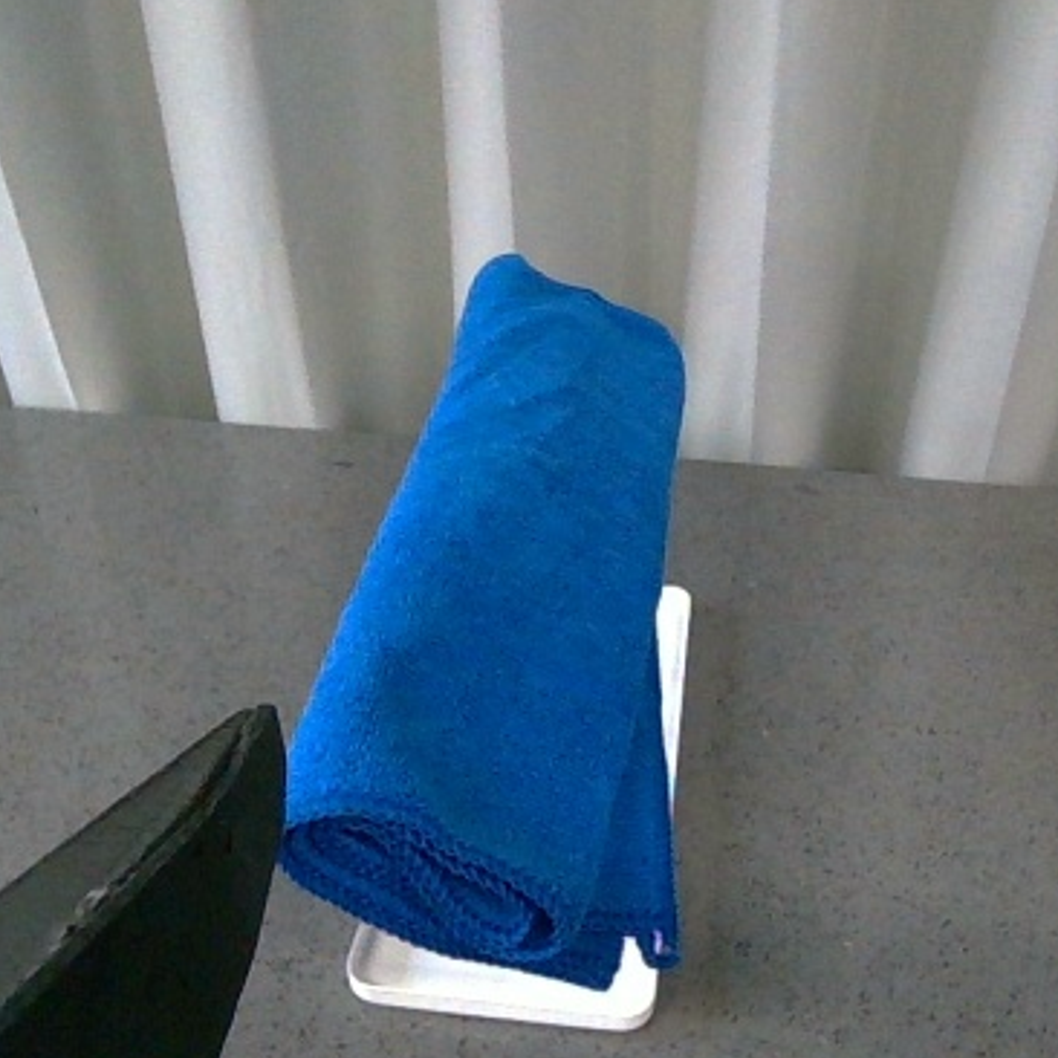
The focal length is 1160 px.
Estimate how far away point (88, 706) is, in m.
0.508
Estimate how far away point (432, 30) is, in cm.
60.9
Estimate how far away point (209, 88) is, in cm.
61.3
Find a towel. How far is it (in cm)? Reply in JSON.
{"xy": [513, 582], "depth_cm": 33.4}
